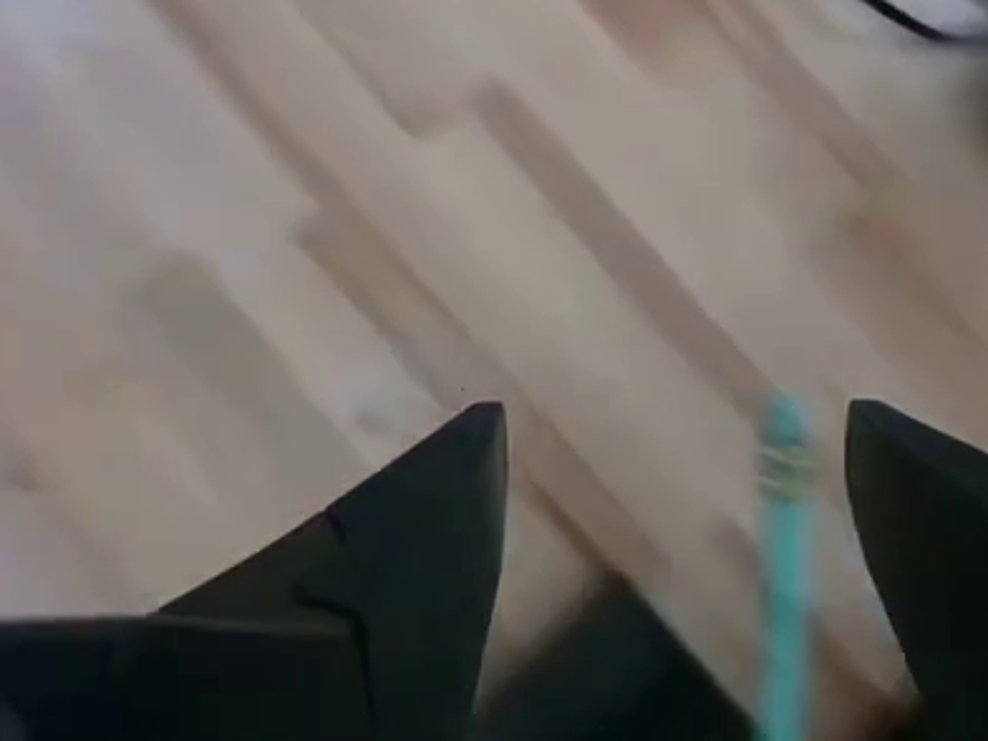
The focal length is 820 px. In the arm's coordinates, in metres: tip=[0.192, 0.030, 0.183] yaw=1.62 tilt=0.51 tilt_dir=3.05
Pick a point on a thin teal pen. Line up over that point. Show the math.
Thin teal pen: at (780, 528)
Where the gripper would land: (604, 422)
Gap right in the image ~ 0.066 m
Gap up in the image ~ -0.039 m
Image right, in the arm's axes = (cos(yaw), sin(yaw)) = (cos(1.62), sin(1.62)) = (-0.049, 0.999)
Image up, in the arm's axes = (-sin(yaw), cos(yaw)) = (-0.999, -0.049)
Move = gap right * image right + gap up * image up = 0.066 * (-0.049, 0.999) + (-0.039) * (-0.999, -0.049) = (0.036, 0.068) m
New position = tip + move = (0.192, 0.030) + (0.036, 0.068) = (0.228, 0.098) m
Distance to move = sqrt(0.036**2 + 0.068**2) = 0.077 m
Lined up already (within 0.02 m)? 0.077 >= 0.02, so no
